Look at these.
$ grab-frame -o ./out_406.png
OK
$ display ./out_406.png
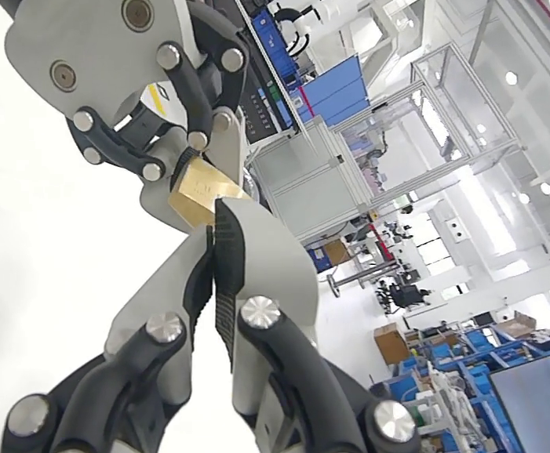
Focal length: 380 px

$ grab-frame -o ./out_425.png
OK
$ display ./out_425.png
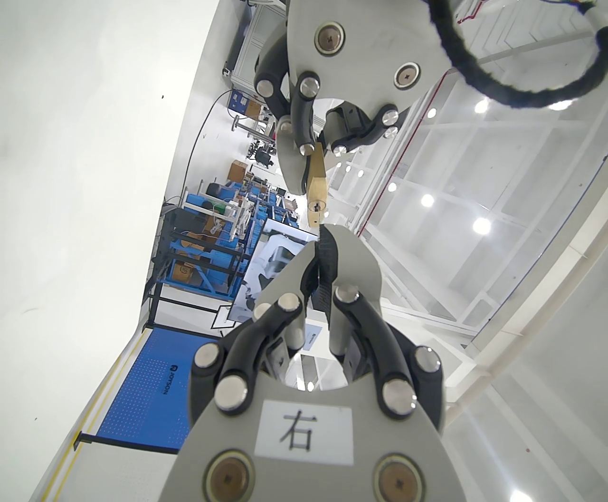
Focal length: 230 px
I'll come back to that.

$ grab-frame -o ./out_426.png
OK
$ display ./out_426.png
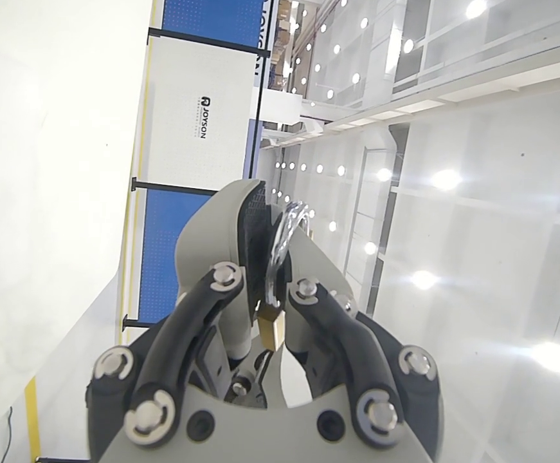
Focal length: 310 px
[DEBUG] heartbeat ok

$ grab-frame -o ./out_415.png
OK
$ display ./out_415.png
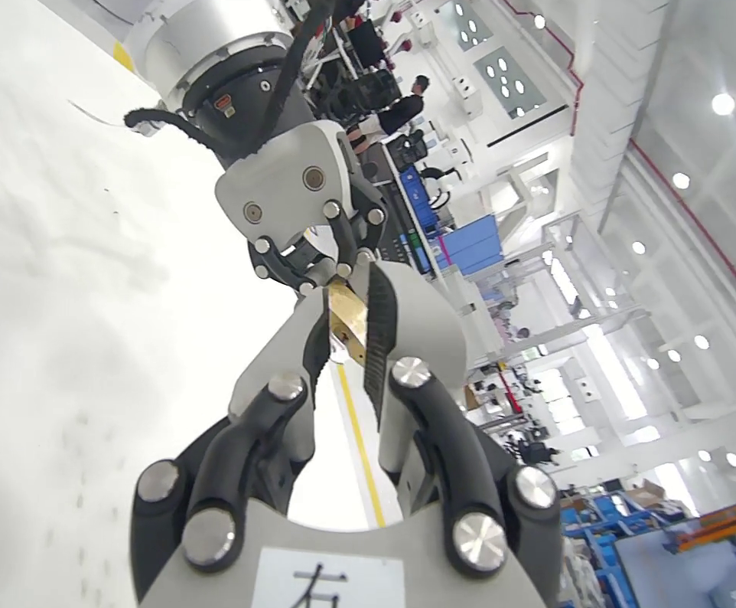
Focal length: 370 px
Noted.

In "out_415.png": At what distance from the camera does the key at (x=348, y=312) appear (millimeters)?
Somewhere near 187 millimetres.
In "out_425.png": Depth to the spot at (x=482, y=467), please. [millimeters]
3697 millimetres.
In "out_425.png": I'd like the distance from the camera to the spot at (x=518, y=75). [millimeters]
It's about 4114 millimetres away.
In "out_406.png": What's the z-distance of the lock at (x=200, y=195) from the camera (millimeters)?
Its depth is about 146 millimetres.
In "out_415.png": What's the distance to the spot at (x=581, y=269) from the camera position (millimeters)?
Somewhere near 3593 millimetres.
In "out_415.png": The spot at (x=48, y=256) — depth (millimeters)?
Close to 242 millimetres.
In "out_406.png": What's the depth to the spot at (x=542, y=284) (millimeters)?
Roughly 5902 millimetres.
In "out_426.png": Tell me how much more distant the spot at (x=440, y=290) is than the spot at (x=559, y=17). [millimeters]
2780 millimetres, approximately.
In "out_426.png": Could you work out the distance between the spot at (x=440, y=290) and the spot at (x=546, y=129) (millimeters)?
They're about 3620 millimetres apart.
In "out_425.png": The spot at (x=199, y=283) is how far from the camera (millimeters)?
Roughly 2943 millimetres from the viewpoint.
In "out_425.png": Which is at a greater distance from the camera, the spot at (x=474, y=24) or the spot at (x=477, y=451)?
The spot at (x=474, y=24), it's more distant.
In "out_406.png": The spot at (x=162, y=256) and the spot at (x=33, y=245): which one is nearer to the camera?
The spot at (x=33, y=245).
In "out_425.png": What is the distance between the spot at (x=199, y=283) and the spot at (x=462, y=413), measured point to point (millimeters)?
About 5370 millimetres apart.
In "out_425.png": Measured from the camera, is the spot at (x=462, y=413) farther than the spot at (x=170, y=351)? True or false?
True.
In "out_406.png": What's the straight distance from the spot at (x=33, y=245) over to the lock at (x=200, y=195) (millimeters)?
About 218 millimetres apart.
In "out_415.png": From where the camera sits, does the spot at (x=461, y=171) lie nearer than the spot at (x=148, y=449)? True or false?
False.
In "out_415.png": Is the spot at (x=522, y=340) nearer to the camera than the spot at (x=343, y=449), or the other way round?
The spot at (x=343, y=449) is closer.
